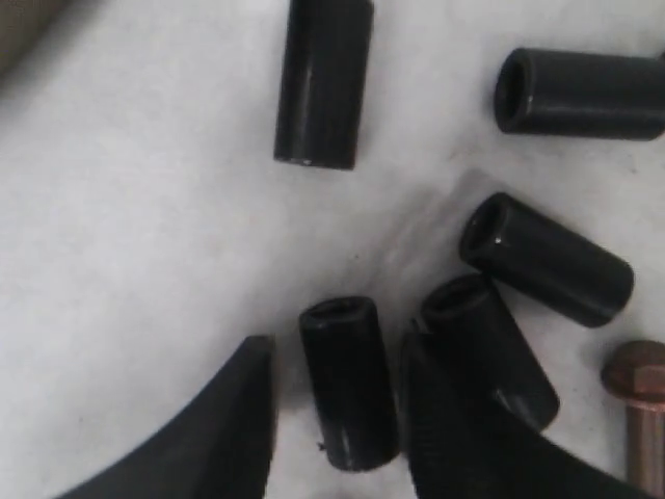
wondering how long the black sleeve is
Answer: 3.8 cm
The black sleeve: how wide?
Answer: 1.8 cm
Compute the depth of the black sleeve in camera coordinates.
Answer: 11.3 cm
